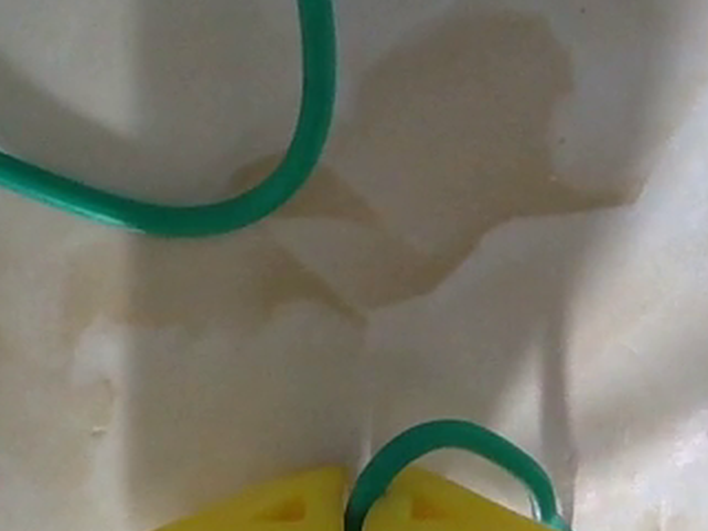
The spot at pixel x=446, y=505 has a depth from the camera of 8.3 centimetres.
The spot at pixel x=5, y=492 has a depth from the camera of 8.8 centimetres.
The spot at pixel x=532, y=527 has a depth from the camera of 7.8 centimetres.
